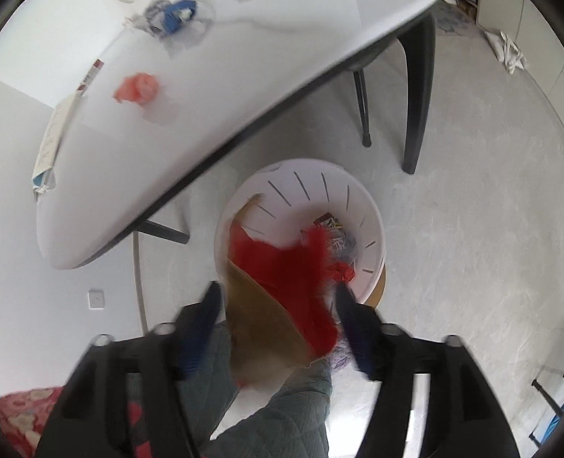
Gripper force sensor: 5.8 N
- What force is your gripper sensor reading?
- 5.8 N
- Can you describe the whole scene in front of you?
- I'm looking down past my dark gripper at a blurry red and brown item, with a round white bin beneath it on a grey floor. A white table with dark legs fills the upper left, with a few small items on it, including something crumpled and blue. Someone's legs in grey trousers can be seen near the bottom.
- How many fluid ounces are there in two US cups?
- 16 fluid ounces
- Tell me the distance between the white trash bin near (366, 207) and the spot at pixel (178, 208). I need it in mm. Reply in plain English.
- In the real scene, the white trash bin near (366, 207) and the spot at pixel (178, 208) are separated by 1028 mm, point to point.
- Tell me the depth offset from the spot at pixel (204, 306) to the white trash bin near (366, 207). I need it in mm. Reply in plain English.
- Seen from the camera, the white trash bin near (366, 207) lies further off than the spot at pixel (204, 306) by about 211 mm.
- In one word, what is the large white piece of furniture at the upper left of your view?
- Table
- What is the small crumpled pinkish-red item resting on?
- It is resting on the white table.
